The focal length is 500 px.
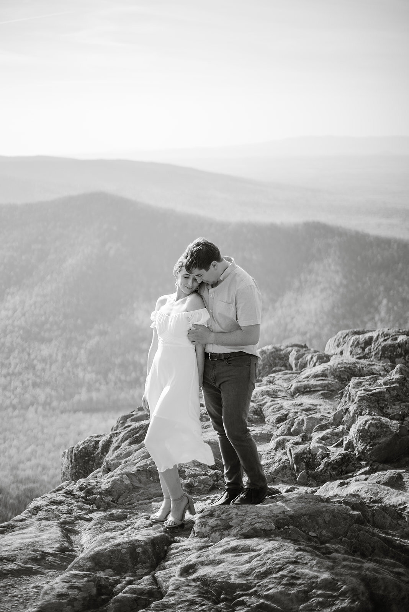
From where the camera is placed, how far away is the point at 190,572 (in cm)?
320

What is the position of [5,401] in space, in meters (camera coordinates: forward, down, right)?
(24.92, 4.71, -9.85)

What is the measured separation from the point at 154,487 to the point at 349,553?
296cm

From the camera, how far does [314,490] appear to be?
5.04 metres

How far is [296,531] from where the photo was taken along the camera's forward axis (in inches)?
135

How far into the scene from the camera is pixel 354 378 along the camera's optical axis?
7.12 m

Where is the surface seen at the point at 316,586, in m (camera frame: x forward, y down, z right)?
(2.78, 1.55, 0.62)

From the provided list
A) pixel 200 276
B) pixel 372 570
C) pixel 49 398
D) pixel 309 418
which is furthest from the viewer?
pixel 49 398

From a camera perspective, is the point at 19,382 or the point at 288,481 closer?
the point at 288,481

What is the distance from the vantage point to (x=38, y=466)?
64.0 ft

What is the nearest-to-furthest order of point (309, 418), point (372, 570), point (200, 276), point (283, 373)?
point (372, 570)
point (200, 276)
point (309, 418)
point (283, 373)

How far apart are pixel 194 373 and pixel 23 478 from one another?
16.7 m

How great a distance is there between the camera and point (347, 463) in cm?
539

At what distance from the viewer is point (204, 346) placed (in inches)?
159

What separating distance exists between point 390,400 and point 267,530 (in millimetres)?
3169

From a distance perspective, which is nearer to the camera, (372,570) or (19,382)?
(372,570)

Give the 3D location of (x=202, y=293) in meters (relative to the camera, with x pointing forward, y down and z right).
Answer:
(4.07, -0.10, -0.01)

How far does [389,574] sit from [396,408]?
3.19 meters

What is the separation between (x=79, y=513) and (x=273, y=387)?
15.2 feet

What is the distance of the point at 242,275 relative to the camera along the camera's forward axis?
3.81 meters

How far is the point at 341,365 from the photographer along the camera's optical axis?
8469 mm

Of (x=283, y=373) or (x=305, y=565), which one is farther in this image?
(x=283, y=373)

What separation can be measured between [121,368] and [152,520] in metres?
23.9
